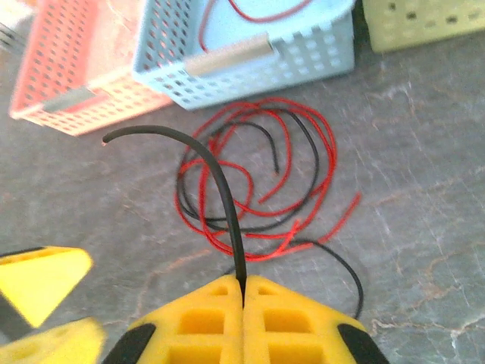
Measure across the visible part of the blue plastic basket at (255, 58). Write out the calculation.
Physical span ≈ 20.8 cm
Edge pixels: (136, 54), (353, 54)
Span in pixels = 353 - 136 = 217 px
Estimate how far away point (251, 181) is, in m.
0.292
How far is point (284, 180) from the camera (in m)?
0.276
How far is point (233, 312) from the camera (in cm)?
6.8
